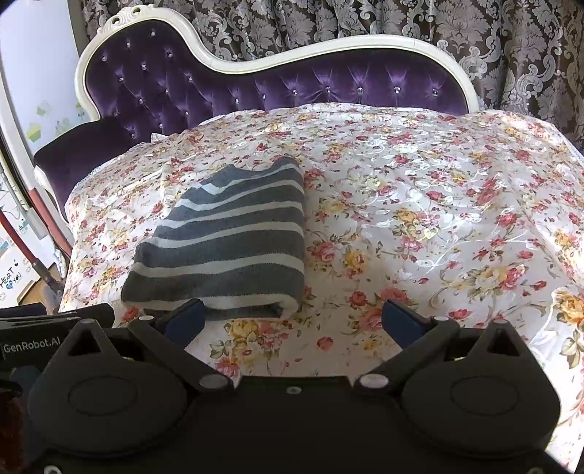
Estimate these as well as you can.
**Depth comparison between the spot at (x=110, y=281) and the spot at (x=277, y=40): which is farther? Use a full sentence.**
Of the pair the spot at (x=110, y=281) and the spot at (x=277, y=40), the one farther out is the spot at (x=277, y=40).

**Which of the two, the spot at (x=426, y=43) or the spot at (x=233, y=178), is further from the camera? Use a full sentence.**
Between the spot at (x=233, y=178) and the spot at (x=426, y=43), the one that lies farther from the camera is the spot at (x=426, y=43).

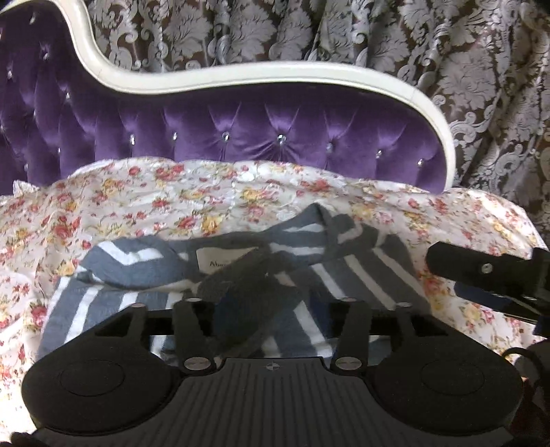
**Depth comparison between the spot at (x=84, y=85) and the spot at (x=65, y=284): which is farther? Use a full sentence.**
Of the pair the spot at (x=84, y=85) and the spot at (x=65, y=284), the one farther out is the spot at (x=84, y=85).

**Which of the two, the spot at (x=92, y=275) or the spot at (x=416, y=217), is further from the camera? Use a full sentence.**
Between the spot at (x=416, y=217) and the spot at (x=92, y=275), the one that lies farther from the camera is the spot at (x=416, y=217).

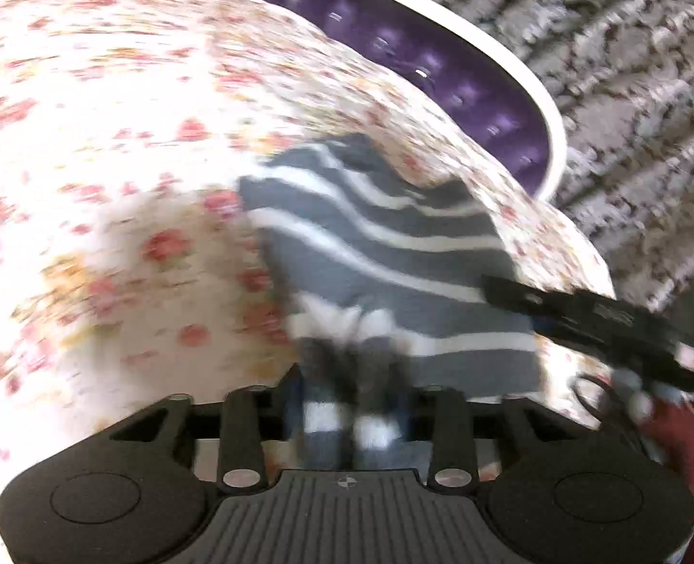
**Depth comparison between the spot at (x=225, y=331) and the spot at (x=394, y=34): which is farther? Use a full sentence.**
Of the pair the spot at (x=225, y=331) and the spot at (x=394, y=34), the one farther out is the spot at (x=394, y=34).

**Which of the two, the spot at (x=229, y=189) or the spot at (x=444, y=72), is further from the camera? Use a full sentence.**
Between the spot at (x=444, y=72) and the spot at (x=229, y=189), the one that lies farther from the camera is the spot at (x=444, y=72).

